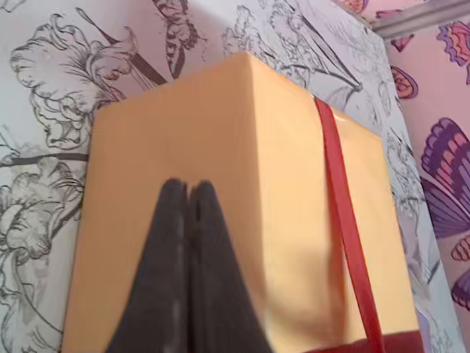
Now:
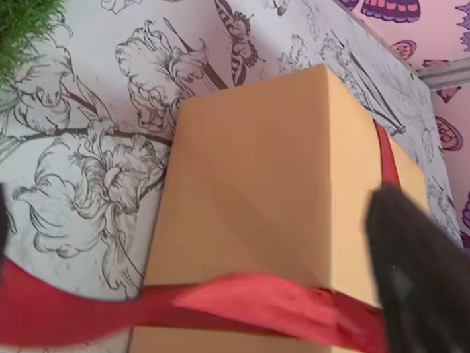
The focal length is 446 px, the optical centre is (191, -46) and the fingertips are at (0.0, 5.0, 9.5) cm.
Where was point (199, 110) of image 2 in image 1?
[113, 122]
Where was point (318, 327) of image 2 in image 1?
out of view
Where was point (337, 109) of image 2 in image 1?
[265, 99]
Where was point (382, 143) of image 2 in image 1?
[325, 121]
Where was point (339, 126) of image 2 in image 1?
[267, 119]
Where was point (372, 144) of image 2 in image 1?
[312, 126]
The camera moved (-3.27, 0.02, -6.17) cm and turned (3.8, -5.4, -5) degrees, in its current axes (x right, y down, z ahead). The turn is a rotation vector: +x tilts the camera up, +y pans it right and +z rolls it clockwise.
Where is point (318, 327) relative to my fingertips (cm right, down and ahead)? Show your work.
Same point in image 1: out of view, so can't triangulate
Depth ~ 21.1 cm
Right of the camera ~ 6.1 cm
Down from the camera ~ 16.6 cm
Offset = (right, down, depth) - fingertips = (6.1, 16.6, 21.1) - (0.0, 5.0, 9.5) = (6.1, 11.6, 11.6) cm
Between the fingers? no
